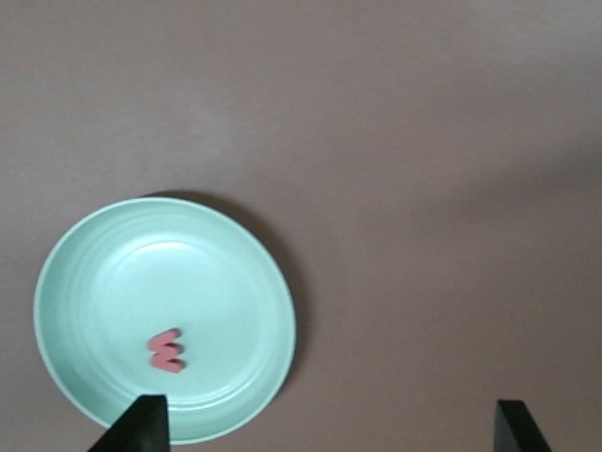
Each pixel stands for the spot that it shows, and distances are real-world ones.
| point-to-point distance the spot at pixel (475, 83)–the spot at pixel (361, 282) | 176 millimeters |
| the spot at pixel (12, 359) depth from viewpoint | 487 millimeters |
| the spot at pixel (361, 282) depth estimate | 439 millimeters |
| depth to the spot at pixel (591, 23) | 381 millimeters |
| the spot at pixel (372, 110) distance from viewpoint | 412 millimeters |
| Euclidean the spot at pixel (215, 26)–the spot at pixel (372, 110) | 131 millimeters |
